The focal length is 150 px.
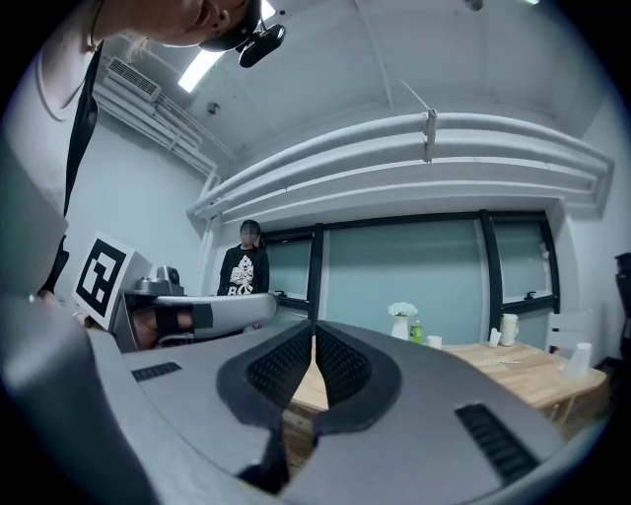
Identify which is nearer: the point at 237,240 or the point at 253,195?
the point at 253,195

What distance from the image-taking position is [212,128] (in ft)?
5.617

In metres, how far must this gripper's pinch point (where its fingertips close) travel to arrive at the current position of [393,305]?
0.703

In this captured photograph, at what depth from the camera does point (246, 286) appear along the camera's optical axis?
116.1 cm

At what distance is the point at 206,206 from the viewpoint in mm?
1804

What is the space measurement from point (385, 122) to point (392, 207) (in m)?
0.674

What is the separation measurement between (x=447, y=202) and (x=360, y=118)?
1.316 m

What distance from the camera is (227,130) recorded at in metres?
1.798

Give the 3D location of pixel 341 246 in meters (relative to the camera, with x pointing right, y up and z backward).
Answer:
(0.243, 0.028, -1.539)

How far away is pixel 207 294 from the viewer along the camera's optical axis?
1.803 metres

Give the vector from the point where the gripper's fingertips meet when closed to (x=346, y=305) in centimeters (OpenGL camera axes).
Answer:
(27.5, -48.6, -124.5)

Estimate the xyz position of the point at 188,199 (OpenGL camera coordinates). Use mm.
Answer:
(-2041, 773, -1842)

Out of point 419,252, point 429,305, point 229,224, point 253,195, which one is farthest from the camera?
point 229,224

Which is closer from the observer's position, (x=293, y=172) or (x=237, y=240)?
(x=293, y=172)

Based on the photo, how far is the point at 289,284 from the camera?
1677mm

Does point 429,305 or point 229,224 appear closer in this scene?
point 429,305

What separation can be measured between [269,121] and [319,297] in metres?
2.471

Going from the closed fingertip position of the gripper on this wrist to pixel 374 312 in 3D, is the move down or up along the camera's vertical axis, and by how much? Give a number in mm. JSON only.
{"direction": "down", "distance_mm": 515}

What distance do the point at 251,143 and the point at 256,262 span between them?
2148 millimetres

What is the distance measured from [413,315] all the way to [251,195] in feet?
5.530

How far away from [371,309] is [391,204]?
92.6 centimetres

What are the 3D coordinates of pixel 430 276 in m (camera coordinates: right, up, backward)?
(0.963, -0.241, -1.092)

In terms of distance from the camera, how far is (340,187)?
4.268ft

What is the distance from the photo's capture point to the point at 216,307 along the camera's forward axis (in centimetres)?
10.6

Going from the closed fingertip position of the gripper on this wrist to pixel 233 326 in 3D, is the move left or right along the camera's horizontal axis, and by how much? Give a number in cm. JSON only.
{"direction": "left", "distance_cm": 6.6}

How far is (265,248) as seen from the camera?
1.991 metres

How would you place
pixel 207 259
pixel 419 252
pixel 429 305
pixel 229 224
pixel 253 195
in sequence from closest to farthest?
pixel 429 305 < pixel 419 252 < pixel 253 195 < pixel 207 259 < pixel 229 224
